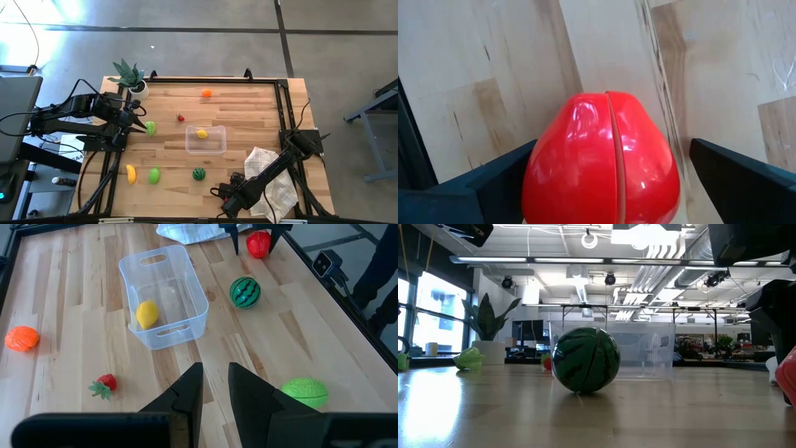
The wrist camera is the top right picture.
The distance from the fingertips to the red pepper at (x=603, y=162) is 4.2 cm.
